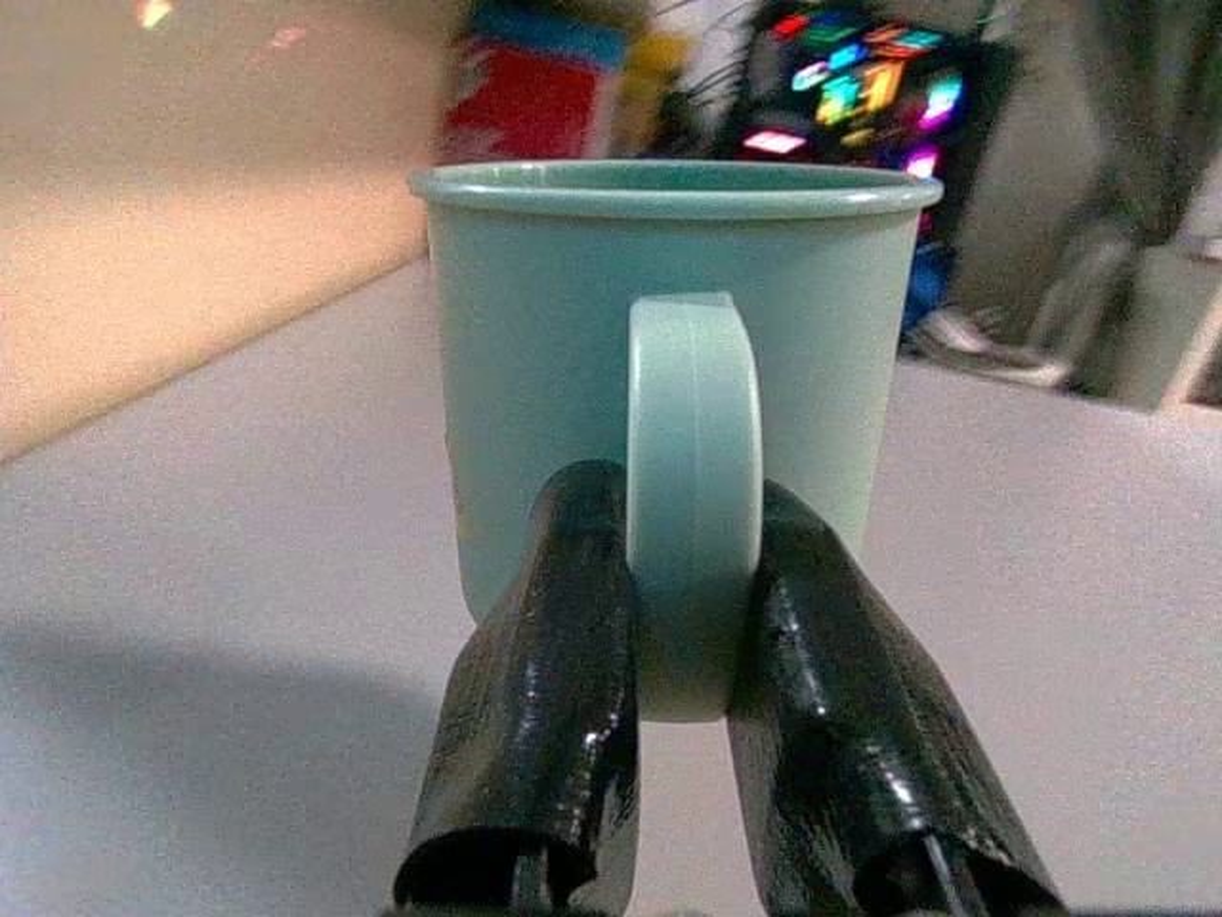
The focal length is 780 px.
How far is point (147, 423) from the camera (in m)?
0.318
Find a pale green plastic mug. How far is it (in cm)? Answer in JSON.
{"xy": [673, 381], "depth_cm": 7.5}
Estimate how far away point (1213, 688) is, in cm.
29.3
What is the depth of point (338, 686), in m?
0.203
